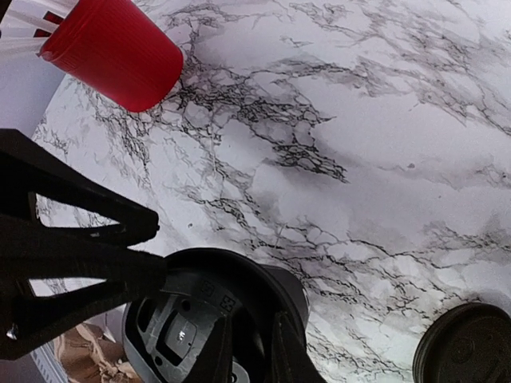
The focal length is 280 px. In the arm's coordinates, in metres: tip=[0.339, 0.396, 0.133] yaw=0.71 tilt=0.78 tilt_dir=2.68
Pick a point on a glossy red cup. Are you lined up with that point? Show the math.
Glossy red cup: pixel (107, 44)
Spot straight below the gripper: (252, 328)
Offset right in the image ≈ -0.149 m
Offset up in the image ≈ 0.214 m
Image right, in the arm's axes = (cos(yaw), sin(yaw)) = (cos(0.71), sin(0.71)) = (0.758, 0.652)
Image up, in the arm's axes = (-sin(yaw), cos(yaw)) = (-0.652, 0.758)
Move = offset right × image right + offset up × image up = -0.149 × (0.758, 0.652) + 0.214 × (-0.652, 0.758) = (-0.252, 0.065) m
Goal = tip + move = (0.339, 0.396) + (-0.252, 0.065) = (0.087, 0.461) m
Length of the move = √((-0.252)² + 0.065²) = 0.260 m
Lined up (within 0.02 m)? 0.260 ≥ 0.02, so no
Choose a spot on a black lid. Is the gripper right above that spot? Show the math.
Black lid: pixel (465, 347)
Spot straight below the gripper: (252, 328)
Offset right in the image ≈ 0.121 m
Offset up in the image ≈ -0.048 m
Image right, in the arm's axes = (cos(yaw), sin(yaw)) = (cos(0.71), sin(0.71)) = (0.758, 0.652)
Image up, in the arm's axes = (-sin(yaw), cos(yaw)) = (-0.652, 0.758)
Move = offset right × image right + offset up × image up = 0.121 × (0.758, 0.652) + (-0.048) × (-0.652, 0.758) = (0.123, 0.043) m
Goal = tip + move = (0.339, 0.396) + (0.123, 0.043) = (0.462, 0.439) m
Length of the move = √(0.123² + 0.043²) = 0.130 m
Lined up (within 0.02 m)? 0.130 ≥ 0.02, so no
